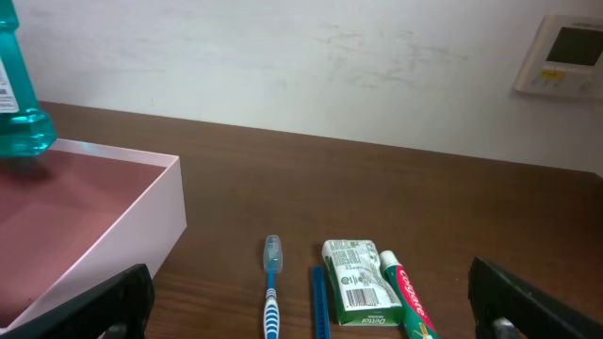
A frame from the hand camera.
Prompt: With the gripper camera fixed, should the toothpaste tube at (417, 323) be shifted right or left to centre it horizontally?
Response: Left

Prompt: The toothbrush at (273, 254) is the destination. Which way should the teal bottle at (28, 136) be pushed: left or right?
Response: Right

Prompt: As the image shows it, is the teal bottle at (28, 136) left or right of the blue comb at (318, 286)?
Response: Left

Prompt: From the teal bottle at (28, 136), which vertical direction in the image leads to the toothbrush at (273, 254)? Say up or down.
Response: Down

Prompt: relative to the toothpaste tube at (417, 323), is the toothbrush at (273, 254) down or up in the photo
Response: Up

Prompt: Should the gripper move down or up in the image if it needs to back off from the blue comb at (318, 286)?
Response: Up

